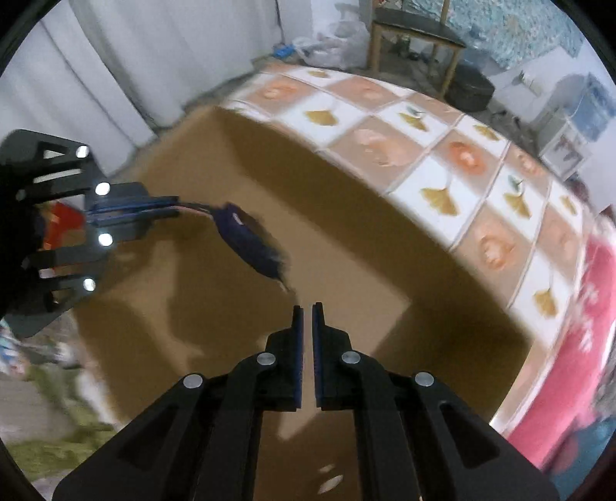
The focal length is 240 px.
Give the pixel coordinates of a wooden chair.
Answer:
[416, 34]

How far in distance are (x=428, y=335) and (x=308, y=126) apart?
30.2 cm

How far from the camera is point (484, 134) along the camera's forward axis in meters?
0.276

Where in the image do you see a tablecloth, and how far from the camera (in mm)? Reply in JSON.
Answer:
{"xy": [442, 162], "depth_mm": 267}

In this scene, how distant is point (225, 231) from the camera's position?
14.6cm

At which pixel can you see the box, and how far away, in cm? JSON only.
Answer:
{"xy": [346, 269], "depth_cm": 23.3}

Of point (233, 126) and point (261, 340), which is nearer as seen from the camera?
point (233, 126)

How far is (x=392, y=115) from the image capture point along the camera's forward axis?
0.982 feet

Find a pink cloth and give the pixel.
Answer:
[578,365]

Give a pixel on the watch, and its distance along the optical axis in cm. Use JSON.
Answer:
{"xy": [250, 242], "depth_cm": 15.0}

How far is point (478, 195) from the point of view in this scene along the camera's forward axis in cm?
24.7

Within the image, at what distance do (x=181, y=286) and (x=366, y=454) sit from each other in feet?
0.847

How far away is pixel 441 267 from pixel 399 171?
177mm

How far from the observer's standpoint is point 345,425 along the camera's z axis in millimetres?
189

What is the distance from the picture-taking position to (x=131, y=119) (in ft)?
2.502

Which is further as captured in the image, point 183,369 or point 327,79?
point 327,79

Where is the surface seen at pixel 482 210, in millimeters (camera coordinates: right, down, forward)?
(231, -58, 240)

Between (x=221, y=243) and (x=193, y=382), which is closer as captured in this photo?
(x=193, y=382)

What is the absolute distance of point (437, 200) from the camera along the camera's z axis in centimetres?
25.0

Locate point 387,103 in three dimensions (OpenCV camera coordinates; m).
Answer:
(0.134, -0.246, 0.310)

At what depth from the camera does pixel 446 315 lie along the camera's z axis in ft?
0.560
